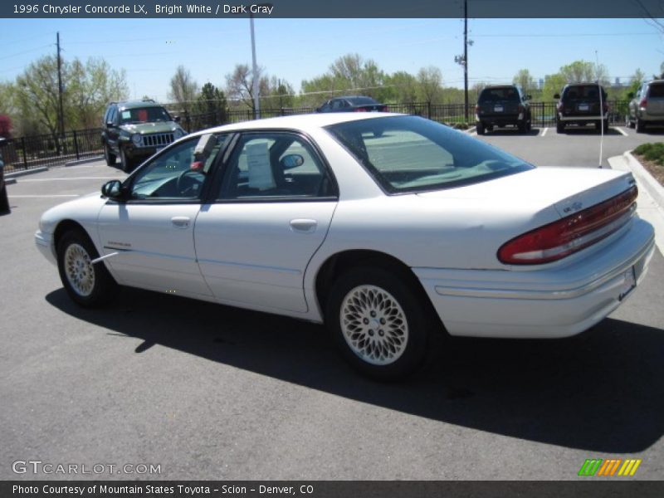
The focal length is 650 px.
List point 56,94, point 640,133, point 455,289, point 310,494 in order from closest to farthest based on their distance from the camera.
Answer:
point 310,494 → point 455,289 → point 640,133 → point 56,94

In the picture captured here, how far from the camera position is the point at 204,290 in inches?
193

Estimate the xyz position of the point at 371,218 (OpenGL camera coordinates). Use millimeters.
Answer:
(235, 180, -3893)

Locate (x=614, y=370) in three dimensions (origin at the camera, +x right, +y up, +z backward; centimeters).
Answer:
(175, -75, -404)

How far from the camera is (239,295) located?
468cm

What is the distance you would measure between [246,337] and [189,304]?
1.13 metres

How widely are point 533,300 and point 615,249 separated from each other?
771 mm

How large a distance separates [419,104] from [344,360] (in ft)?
123

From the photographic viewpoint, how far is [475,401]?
3.79 meters

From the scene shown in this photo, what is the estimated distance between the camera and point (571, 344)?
4.50m

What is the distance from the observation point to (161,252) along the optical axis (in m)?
5.05

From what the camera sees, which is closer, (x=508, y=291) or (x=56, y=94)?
(x=508, y=291)

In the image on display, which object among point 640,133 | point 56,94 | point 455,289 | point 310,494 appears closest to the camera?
point 310,494

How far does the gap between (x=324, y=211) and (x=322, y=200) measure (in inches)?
3.8

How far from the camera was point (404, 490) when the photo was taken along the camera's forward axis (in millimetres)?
2982

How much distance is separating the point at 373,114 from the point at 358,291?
1.57 metres

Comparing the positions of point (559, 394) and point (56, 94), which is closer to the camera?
point (559, 394)

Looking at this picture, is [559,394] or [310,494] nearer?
[310,494]

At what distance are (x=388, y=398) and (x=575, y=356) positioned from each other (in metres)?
1.35

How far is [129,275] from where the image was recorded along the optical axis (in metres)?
5.46

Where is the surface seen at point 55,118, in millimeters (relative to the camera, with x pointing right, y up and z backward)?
(-26036, 12296, -61469)

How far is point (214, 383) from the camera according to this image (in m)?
4.27

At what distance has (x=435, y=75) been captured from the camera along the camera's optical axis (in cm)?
6500
